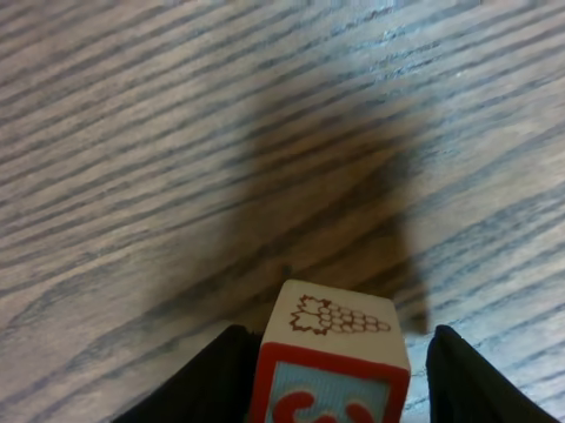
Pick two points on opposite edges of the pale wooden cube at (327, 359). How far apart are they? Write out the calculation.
True span ≈ 2.9 cm
Edges: (261, 348), (409, 373)
Span in pixels = √((409 − 261)² + (373 − 348)²) = 150 px
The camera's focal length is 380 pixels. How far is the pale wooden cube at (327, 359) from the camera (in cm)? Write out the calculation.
Distance from the camera = focal length × true span ÷ span in pixels = 380 × 2.9 ÷ 150 = 7.3 cm
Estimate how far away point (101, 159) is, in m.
0.097
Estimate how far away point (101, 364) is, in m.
0.110
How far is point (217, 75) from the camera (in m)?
0.092
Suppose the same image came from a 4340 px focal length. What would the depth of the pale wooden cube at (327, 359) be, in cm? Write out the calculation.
Distance from the camera = focal length × true span ÷ span in pixels = 4340 × 2.9 ÷ 150 = 83.9 cm
